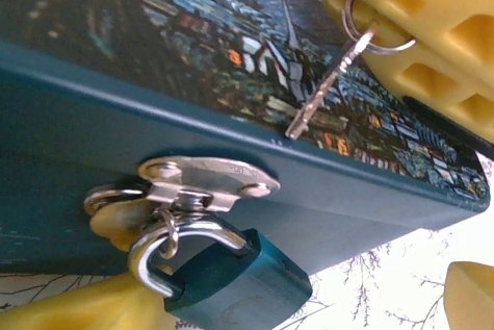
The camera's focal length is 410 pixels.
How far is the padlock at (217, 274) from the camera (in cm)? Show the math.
Real size ~ 2.3 cm
Opposite edges: (181, 318), (255, 230)
Size in the image = sqrt((255 - 181)**2 + (318 - 230)**2) = 115 px
Distance from the camera = focal length * real size / size in the image = 410 * 2.3 / 115 = 8.2 cm
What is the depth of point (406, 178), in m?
0.08
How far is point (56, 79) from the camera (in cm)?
4.3
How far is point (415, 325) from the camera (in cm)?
18.2
